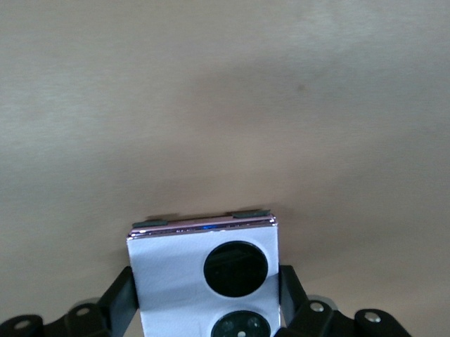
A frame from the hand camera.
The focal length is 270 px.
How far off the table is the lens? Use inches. The camera is at 5.3 inches.
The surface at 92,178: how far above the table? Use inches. It's 0.0 inches up.
